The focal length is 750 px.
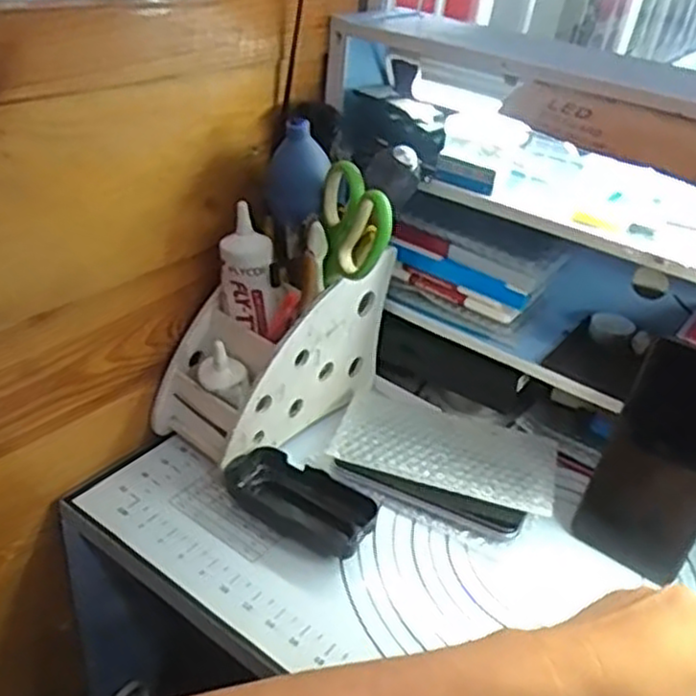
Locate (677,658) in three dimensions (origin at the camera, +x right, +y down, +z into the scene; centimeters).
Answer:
(16.4, 15.4, 37.3)

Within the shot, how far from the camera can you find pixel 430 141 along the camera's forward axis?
0.55m

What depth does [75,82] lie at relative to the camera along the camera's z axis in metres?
0.41

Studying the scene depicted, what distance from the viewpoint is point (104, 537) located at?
1.644 feet

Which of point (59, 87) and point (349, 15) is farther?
point (349, 15)

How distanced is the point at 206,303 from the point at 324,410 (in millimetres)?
134

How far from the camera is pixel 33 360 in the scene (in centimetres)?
46.4

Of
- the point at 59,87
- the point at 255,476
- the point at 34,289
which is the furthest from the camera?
the point at 255,476

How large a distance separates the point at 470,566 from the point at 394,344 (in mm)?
205

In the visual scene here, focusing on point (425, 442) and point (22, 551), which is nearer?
point (22, 551)

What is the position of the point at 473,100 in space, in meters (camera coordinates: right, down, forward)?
(0.092, -0.183, 0.550)

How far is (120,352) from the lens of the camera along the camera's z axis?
0.52 m

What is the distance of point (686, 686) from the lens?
14.63 inches

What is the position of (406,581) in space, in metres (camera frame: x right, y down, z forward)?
(0.040, 0.160, 0.511)

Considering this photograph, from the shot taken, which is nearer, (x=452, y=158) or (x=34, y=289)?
(x=34, y=289)

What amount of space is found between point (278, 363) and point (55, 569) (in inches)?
9.18

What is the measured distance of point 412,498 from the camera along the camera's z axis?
0.56m

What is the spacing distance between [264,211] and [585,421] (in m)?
0.32

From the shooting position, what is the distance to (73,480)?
53.7cm

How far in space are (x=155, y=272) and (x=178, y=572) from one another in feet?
0.67

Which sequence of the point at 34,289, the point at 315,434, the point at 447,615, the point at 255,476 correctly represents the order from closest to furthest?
the point at 34,289
the point at 447,615
the point at 255,476
the point at 315,434

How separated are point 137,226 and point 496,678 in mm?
343

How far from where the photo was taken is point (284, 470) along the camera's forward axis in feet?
1.83
